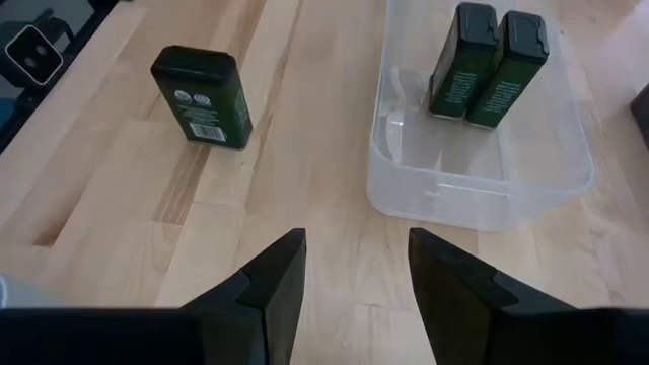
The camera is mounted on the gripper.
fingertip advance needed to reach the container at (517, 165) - 18.9 cm
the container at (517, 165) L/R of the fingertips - right
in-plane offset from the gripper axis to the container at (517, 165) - right: 16.4 cm / down: 3.4 cm
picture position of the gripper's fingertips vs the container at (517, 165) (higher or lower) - lower
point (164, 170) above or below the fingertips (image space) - above
